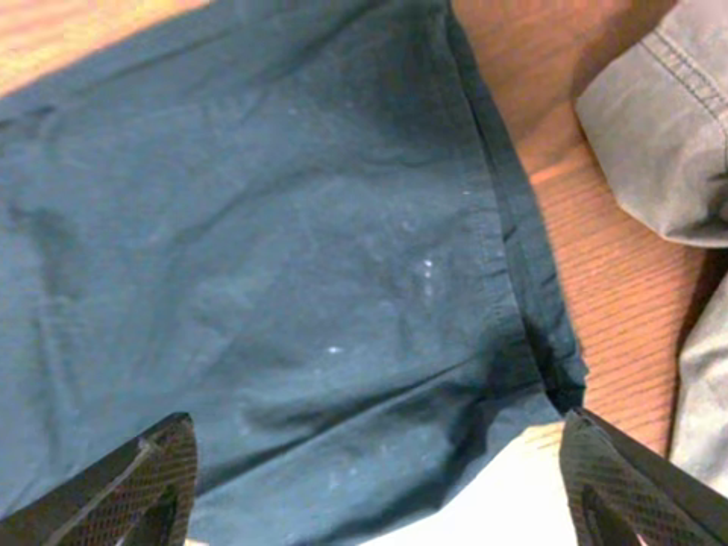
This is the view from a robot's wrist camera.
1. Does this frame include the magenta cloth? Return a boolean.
False
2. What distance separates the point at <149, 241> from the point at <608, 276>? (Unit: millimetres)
257 mm
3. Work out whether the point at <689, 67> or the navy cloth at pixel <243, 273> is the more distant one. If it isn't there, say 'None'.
The navy cloth at pixel <243, 273>
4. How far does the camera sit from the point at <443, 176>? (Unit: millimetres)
265 mm
